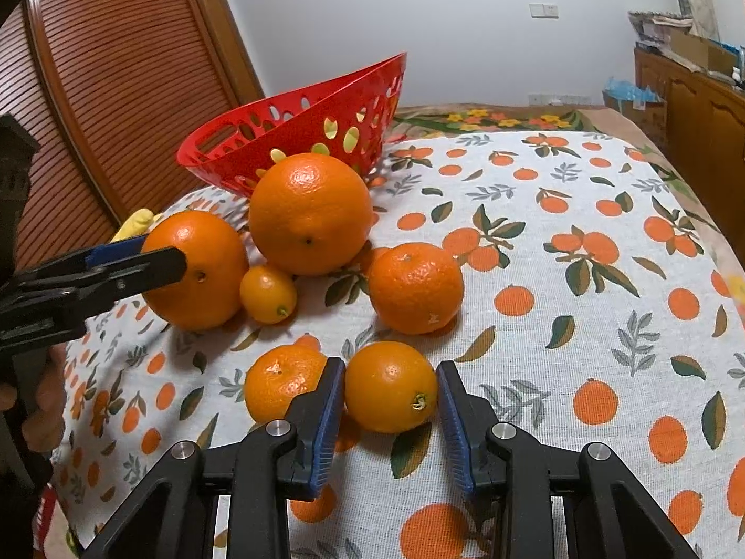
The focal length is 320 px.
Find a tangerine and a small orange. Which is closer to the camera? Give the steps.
Tangerine: pixel (417, 287), depth ≈ 13.8 cm
Small orange: pixel (390, 389), depth ≈ 10.6 cm
Depths: 10.6 < 13.8
Closer to the camera: small orange
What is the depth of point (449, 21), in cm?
143.7
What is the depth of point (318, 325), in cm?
18.1
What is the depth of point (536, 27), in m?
1.32
